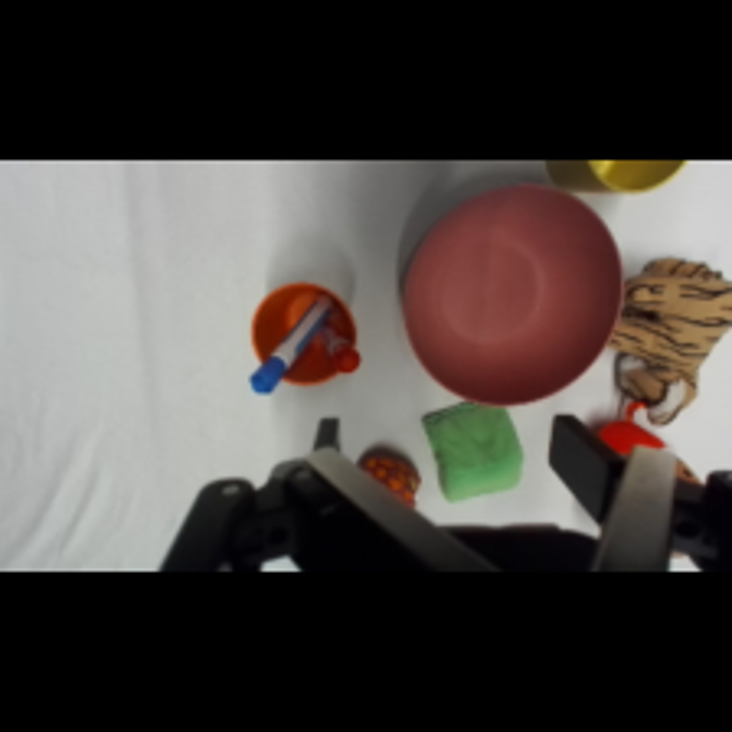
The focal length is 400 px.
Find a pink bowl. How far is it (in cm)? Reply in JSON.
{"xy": [517, 292], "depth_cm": 37.0}
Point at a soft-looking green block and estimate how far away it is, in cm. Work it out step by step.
Position in the image: (475, 449)
Opposite edges: (438, 460), (517, 438)
Apparent size = √((517 − 438)² + (460 − 438)²) = 82 px
True size ≈ 7.8 cm
Depth = focal length × true size ÷ apparent size = 400 × 7.8 ÷ 82 = 38.0 cm
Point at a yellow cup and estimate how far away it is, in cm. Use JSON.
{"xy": [576, 178], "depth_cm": 29.8}
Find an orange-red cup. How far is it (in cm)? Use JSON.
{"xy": [279, 302], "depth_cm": 32.4}
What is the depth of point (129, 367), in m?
0.39
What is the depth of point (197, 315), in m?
0.37
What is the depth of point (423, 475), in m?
0.42
